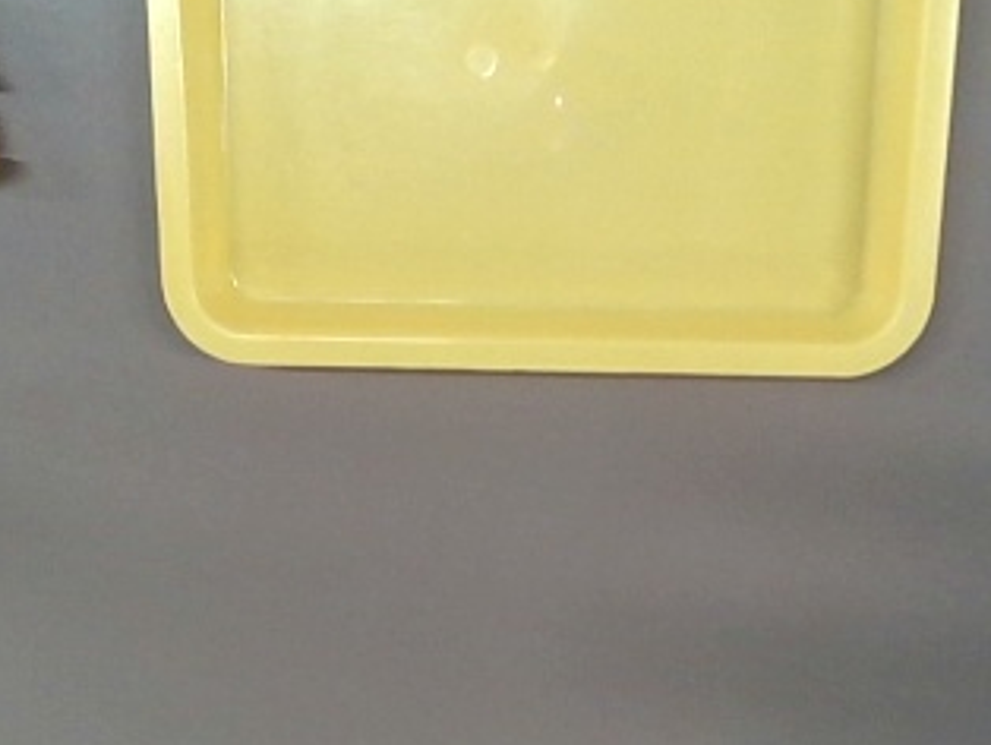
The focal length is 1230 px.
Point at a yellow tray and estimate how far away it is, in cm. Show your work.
Pixel: (550, 11)
Edge pixels: (153, 41), (954, 41)
Size in pixels = 954 - 153 = 801 px
Actual size ≈ 33.3 cm
Depth = focal length × actual size / size in pixels = 1230 × 33.3 / 801 = 51.1 cm
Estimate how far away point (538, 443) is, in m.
0.567
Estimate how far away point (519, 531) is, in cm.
57.7
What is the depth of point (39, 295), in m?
0.572
